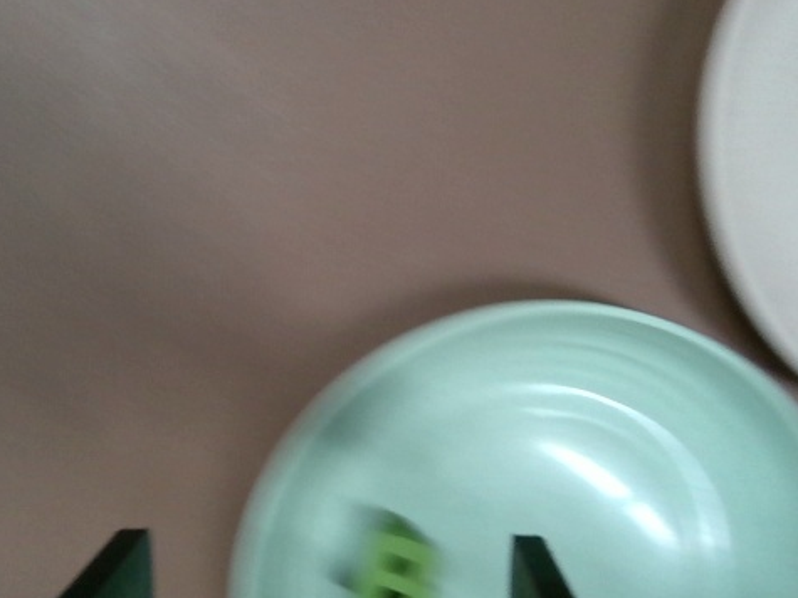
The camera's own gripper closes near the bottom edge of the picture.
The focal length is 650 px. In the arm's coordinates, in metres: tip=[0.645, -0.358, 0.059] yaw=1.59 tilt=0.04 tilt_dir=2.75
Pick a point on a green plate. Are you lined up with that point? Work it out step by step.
Green plate: at (597, 429)
Going straight down, the gripper lands at: (340, 500)
Error right in the picture ≈ 0.089 m
Error up in the picture ≈ 0.021 m
Picture right, in the arm's axes = (cos(yaw), sin(yaw)) = (cos(1.59), sin(1.59)) = (-0.019, 1.000)
Picture up, in the arm's axes = (-sin(yaw), cos(yaw)) = (-1.000, -0.019)
Move = error right · picture right + error up · picture up = 0.089 · (-0.019, 1.000) + 0.021 · (-1.000, -0.019) = (-0.023, 0.089) m
Target = tip + move = (0.645, -0.358) + (-0.023, 0.089) = (0.622, -0.269) m
Length of the move = √((-0.023)² + 0.089²) = 0.092 m
Lined up (within 0.02 m)? 0.092 ≥ 0.02, so no
